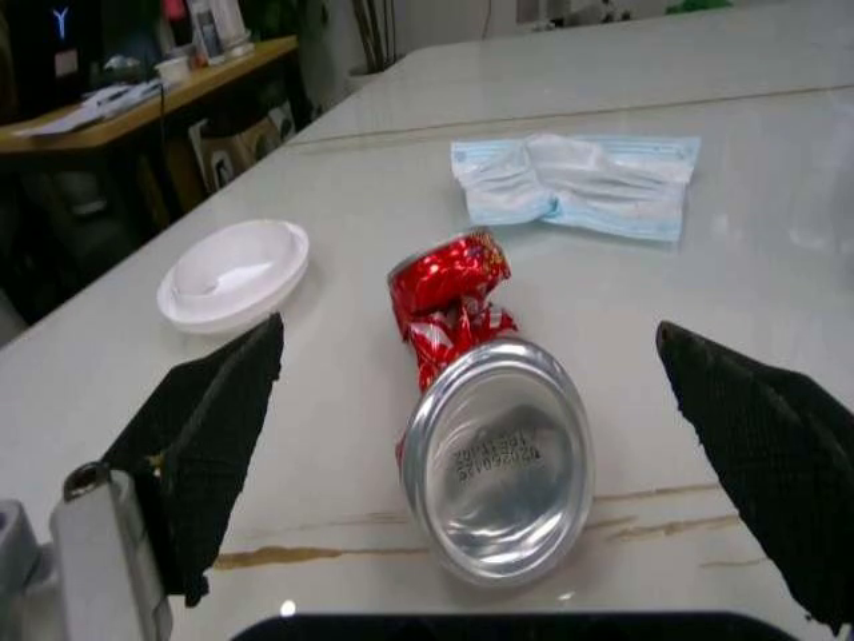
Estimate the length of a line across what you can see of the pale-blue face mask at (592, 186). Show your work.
True size ≈ 14.2 cm
Edges: (461, 183), (685, 189)
Size in the image = √((685 − 461)² + (189 − 183)²) = 224 px
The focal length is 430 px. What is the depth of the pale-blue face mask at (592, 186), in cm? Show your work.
Depth = focal length × true size / size in the image = 430 × 14.2 / 224 = 27.3 cm
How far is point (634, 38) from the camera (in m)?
0.555
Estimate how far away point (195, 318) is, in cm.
24.7
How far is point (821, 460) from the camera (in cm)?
7.0
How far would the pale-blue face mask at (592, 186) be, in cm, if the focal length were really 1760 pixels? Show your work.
Depth = focal length × true size / size in the image = 1760 × 14.2 / 224 = 111.6 cm
